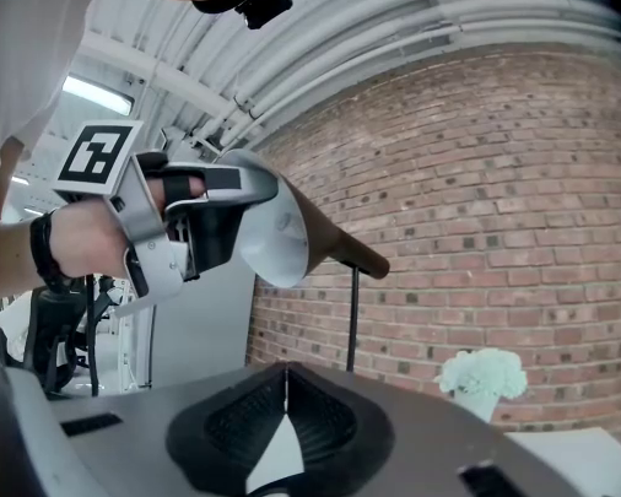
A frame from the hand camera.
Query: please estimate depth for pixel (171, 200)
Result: It's roughly 4.7in from the lens.
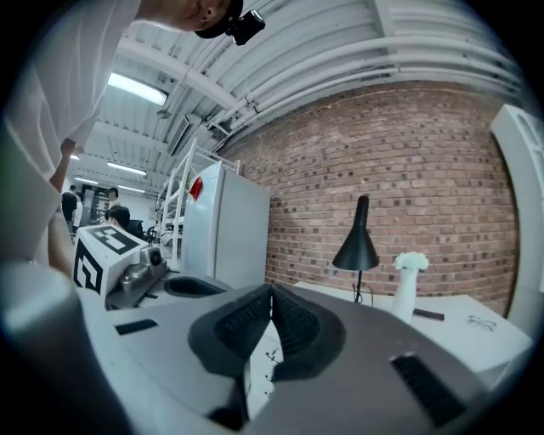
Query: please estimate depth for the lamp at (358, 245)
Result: It's roughly 13.2in from the lens.
